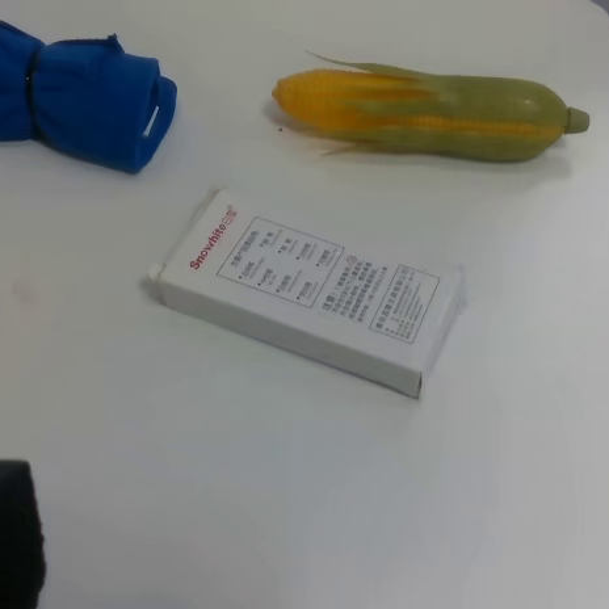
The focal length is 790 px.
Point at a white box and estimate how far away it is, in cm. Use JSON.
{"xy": [365, 311], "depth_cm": 41.9}
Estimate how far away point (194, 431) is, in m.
0.403
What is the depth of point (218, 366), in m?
0.426
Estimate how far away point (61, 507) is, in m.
0.377
